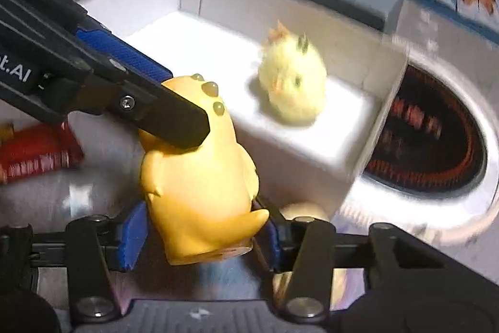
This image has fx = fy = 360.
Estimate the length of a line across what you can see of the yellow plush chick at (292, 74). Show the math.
True span ≈ 6.1 cm
Opposite edges: (257, 72), (327, 76)
Apparent span = √((327 - 257)² + (76 - 72)²) = 70 px
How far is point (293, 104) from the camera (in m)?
0.281
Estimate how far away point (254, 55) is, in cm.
37.4
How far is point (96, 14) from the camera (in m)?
0.331
